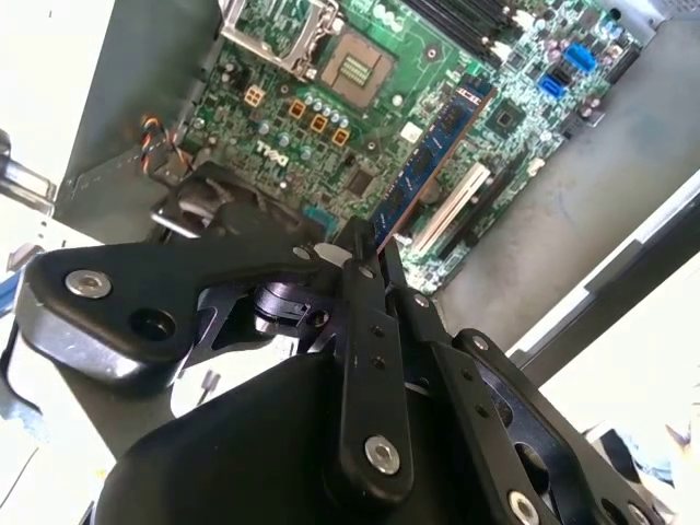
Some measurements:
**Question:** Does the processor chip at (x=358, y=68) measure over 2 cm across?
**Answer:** yep

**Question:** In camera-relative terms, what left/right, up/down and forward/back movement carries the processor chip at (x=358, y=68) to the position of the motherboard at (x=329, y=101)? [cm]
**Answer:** left: 2.0, down: 1.9 and forward: 1.2

